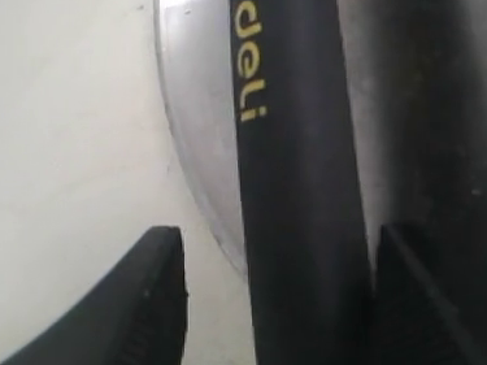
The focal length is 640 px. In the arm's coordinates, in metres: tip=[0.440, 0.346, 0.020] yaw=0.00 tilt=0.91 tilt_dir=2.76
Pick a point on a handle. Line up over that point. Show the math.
Handle: pixel (291, 131)
Spot straight below the gripper: (283, 274)
Error right in the image ≈ 0.001 m
Error up in the image ≈ 0.027 m
Image right, in the arm's axes = (cos(yaw), sin(yaw)) = (cos(0.00), sin(0.00)) = (1.000, 0.000)
Image up, in the arm's axes = (-sin(yaw), cos(yaw)) = (0.000, 1.000)
Move = error right * image right + error up * image up = 0.001 * (1.000, 0.000) + 0.027 * (0.000, 1.000) = (0.001, 0.027) m
Target = tip + move = (0.440, 0.346) + (0.001, 0.027) = (0.441, 0.373) m
Distance to move = sqrt(0.001^2 + 0.027^2) = 0.027 m
Lined up before the move (within 0.02 m)? 0.027 >= 0.02, so no
